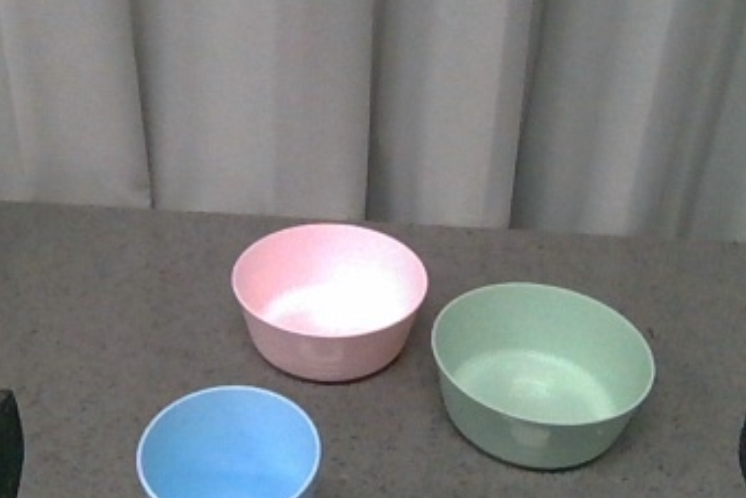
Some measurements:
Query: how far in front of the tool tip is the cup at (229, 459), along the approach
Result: 22.3 cm
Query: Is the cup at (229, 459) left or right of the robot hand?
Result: Left
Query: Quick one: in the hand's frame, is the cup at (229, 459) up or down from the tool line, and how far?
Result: 23.4 cm down
